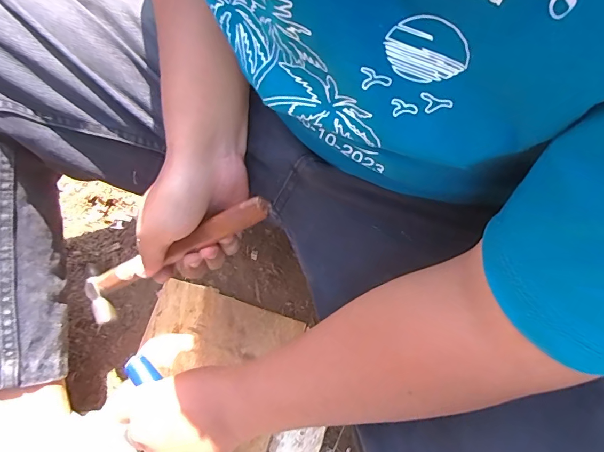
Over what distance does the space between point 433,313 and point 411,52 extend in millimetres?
135

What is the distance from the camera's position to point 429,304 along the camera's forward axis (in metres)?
0.225

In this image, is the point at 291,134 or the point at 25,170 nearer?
the point at 291,134

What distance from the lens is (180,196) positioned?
30.1 cm

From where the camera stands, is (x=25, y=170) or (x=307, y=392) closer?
(x=307, y=392)

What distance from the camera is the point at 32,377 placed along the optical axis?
34.6 centimetres

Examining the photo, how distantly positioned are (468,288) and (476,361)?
1.42 inches

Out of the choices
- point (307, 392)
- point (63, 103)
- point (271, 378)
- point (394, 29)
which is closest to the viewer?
point (394, 29)

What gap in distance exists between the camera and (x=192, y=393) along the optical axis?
341 millimetres

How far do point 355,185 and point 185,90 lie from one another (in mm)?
143

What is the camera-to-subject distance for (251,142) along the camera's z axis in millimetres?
332

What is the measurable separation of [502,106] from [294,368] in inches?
8.22

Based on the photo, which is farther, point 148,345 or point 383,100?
point 148,345

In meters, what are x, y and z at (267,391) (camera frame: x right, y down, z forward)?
(-0.025, 0.118, 0.288)

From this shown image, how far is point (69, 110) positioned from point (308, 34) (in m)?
0.241

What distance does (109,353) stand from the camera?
20.00 inches

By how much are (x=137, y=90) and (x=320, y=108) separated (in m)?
0.188

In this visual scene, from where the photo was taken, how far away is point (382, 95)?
0.206 meters

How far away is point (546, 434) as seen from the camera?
234mm

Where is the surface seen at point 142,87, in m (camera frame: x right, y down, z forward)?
(-0.133, -0.116, 0.335)

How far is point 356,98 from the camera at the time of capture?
8.13 inches

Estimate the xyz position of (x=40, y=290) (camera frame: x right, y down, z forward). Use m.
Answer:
(-0.234, 0.057, 0.361)

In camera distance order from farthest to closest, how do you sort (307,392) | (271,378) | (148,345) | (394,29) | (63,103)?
(148,345), (63,103), (271,378), (307,392), (394,29)
